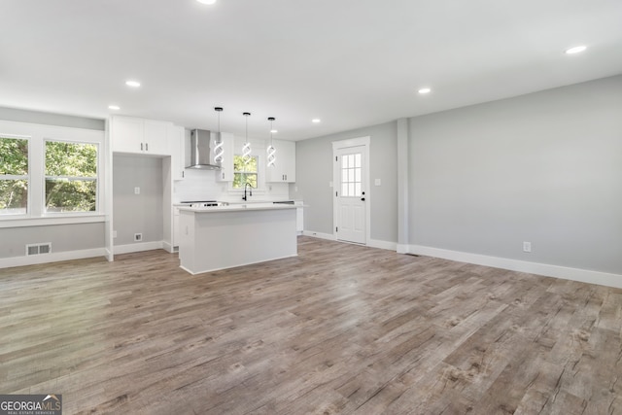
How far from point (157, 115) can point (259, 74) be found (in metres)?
2.69

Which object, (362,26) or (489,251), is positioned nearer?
(362,26)

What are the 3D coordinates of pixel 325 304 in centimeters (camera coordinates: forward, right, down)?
(308, 15, 101)

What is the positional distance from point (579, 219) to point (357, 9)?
12.7 feet

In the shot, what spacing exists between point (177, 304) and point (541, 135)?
16.7ft

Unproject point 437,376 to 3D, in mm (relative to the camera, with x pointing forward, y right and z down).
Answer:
(1896, 810, 1080)

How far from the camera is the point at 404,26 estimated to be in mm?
2475

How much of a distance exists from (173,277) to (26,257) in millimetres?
2816

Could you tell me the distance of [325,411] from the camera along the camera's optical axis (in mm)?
1586

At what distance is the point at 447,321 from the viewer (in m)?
2.69

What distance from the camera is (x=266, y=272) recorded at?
4.29m

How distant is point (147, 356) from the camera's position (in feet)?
6.97

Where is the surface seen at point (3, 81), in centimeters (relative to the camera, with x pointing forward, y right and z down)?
(357, -370, -152)

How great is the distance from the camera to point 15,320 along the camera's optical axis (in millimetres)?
2744

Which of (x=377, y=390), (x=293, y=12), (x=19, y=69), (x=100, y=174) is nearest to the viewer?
(x=377, y=390)

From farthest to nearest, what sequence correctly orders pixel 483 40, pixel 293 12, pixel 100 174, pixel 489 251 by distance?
pixel 100 174, pixel 489 251, pixel 483 40, pixel 293 12

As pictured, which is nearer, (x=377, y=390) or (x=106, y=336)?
(x=377, y=390)

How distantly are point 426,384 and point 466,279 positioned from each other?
8.28 ft

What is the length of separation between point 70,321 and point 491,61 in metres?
4.88

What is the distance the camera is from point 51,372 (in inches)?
76.0

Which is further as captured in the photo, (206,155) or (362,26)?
(206,155)

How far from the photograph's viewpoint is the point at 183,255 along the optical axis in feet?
15.0

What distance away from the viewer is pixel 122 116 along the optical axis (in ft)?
16.9
